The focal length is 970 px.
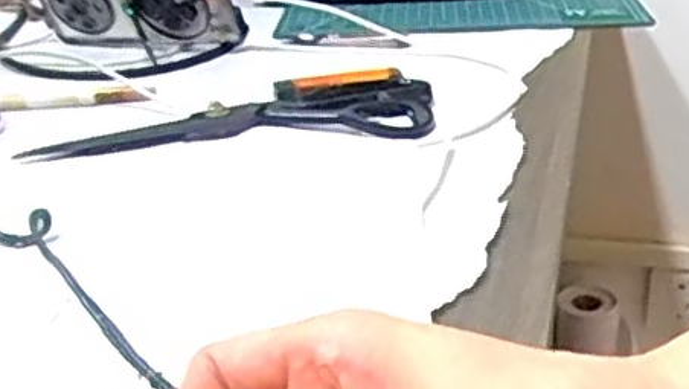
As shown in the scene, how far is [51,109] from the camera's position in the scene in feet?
2.07

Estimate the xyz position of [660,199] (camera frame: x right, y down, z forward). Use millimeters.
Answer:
(341, 5, 1044)

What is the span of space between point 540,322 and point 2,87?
15.76 inches

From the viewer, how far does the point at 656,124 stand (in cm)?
101.7

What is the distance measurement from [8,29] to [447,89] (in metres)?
0.38

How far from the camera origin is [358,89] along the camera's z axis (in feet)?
2.01

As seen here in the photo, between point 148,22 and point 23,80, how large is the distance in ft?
0.35

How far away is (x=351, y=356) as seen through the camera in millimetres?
244

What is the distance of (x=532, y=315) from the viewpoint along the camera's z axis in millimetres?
388

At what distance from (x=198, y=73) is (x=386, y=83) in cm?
16.8

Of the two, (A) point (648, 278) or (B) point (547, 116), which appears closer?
(B) point (547, 116)

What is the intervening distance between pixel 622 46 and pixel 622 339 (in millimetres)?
323

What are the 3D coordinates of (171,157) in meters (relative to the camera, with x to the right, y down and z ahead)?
(-0.104, -0.022, 0.584)

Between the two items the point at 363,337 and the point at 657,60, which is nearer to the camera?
the point at 363,337

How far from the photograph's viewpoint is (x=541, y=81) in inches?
25.48

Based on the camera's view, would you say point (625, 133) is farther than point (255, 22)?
Yes

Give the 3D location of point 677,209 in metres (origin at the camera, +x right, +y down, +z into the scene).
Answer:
(0.359, 0.016, 1.042)

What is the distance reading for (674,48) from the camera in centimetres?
98.8

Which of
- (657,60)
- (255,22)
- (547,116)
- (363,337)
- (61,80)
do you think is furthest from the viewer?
(657,60)

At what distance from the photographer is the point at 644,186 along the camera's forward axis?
40.82 inches

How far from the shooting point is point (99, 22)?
0.75 m

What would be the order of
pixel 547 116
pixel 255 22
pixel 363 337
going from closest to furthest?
pixel 363 337 → pixel 547 116 → pixel 255 22
